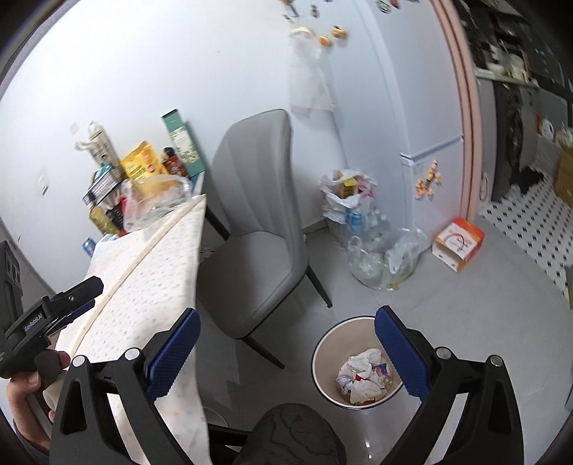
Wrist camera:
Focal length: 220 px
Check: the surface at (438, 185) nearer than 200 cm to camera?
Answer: Yes.
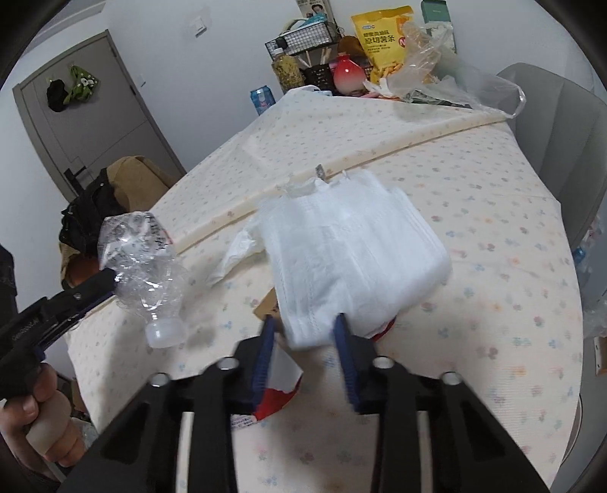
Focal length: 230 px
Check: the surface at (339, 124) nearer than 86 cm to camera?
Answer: Yes.
